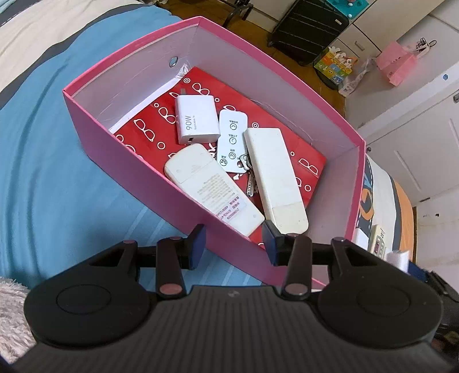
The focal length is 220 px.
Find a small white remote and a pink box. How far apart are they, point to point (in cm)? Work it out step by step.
Small white remote: pixel (231, 147), depth ≈ 25.9 cm
Pink box: pixel (125, 78), depth ≈ 19.7 cm
Offset in the image plane ≈ 13.7 cm
Depth offset = 25.9 − 19.7 = 6.2 cm
Total distance = √(offset in the image plane² + depth offset²) = √(13.7² + 6.2²) = 15.0 cm
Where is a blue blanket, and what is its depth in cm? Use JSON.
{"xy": [62, 209], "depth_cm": 17.9}
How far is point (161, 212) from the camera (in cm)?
20.1
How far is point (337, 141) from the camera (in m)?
0.272
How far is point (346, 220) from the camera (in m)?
0.207
